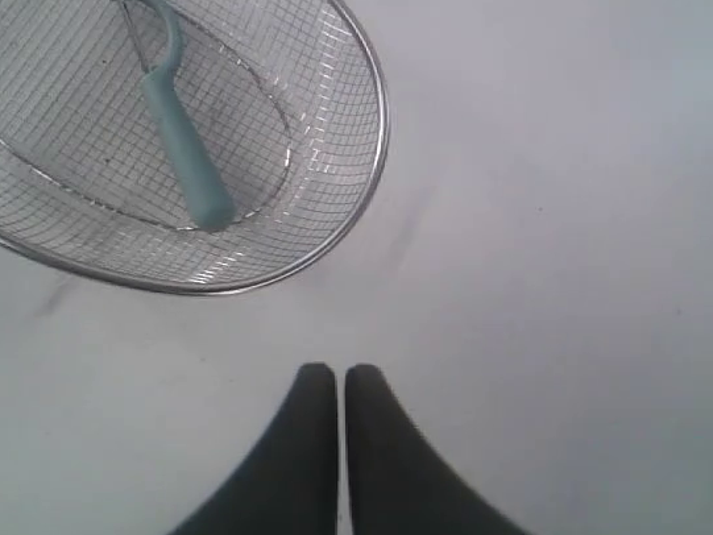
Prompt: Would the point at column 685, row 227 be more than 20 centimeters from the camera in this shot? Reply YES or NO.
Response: YES

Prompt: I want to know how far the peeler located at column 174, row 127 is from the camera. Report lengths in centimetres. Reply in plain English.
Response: In this image, the depth of the peeler located at column 174, row 127 is roughly 36.1 centimeters.

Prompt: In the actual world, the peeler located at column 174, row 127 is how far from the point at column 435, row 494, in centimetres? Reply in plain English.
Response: Measured in 3D, the distance from the peeler located at column 174, row 127 to the point at column 435, row 494 is 32.3 centimeters.

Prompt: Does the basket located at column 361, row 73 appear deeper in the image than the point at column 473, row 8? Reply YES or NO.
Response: NO

